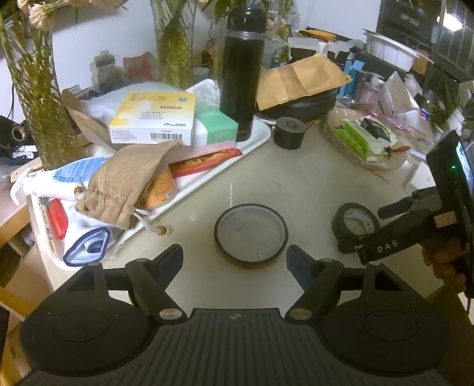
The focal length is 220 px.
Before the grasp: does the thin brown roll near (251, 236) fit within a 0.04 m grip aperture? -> No.
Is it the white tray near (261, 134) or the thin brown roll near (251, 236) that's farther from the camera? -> The white tray.
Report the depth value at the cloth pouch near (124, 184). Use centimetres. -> 21.1 cm.
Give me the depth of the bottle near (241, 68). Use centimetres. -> 30.2 cm.
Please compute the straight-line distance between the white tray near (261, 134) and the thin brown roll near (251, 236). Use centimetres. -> 22.2 cm.
